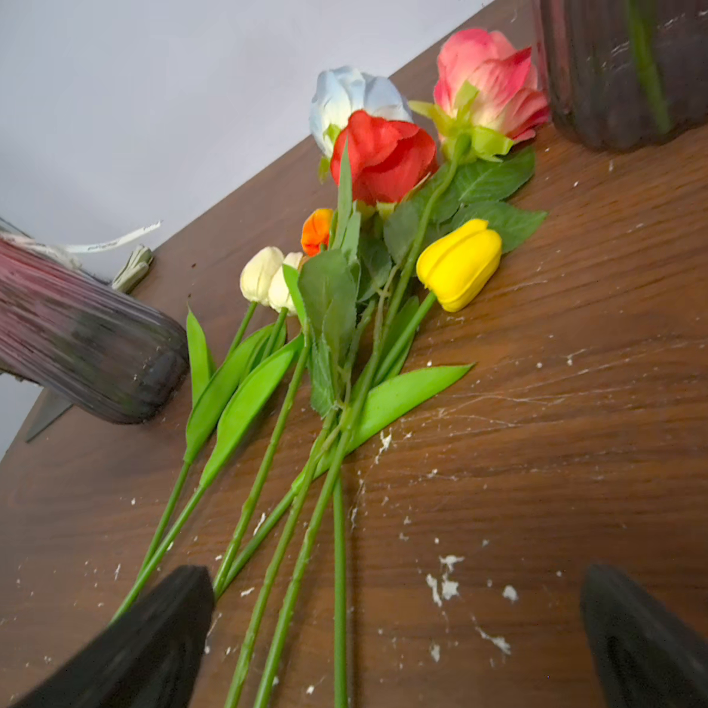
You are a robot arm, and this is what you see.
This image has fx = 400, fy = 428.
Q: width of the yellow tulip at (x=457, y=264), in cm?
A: 4.3
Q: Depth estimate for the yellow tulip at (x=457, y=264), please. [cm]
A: 20.3
